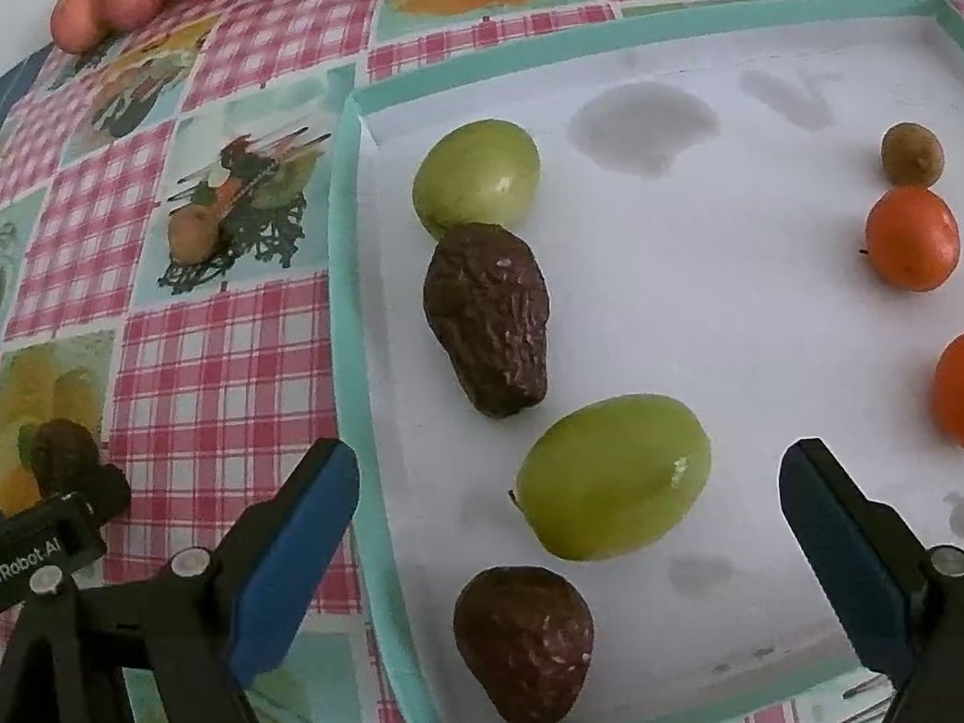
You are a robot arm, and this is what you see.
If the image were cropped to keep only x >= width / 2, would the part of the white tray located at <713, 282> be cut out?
no
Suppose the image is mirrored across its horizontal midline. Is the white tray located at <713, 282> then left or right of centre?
right
